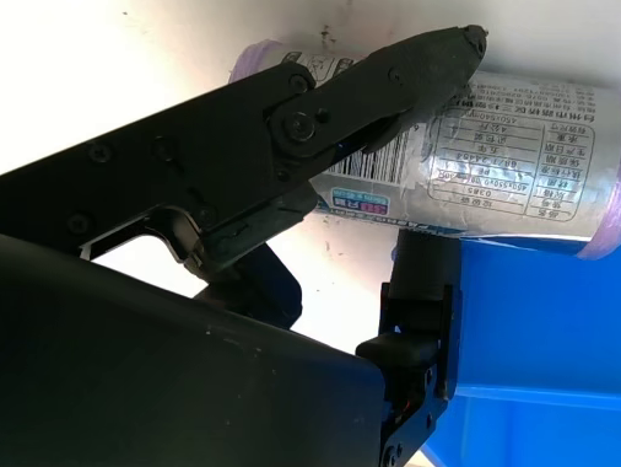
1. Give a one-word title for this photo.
Grasping
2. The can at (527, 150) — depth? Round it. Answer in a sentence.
Measured from the camera, the can at (527, 150) is 11 centimeters away.
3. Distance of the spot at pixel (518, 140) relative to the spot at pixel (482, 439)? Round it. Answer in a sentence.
The estimated distance from the spot at pixel (518, 140) to the spot at pixel (482, 439) is 22 centimeters.
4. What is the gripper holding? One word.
Roll
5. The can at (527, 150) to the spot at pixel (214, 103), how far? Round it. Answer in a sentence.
The segment joining the can at (527, 150) and the spot at pixel (214, 103) has a length of 8 centimeters.
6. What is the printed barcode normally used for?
It is scanned to identify a product, such as at a checkout.
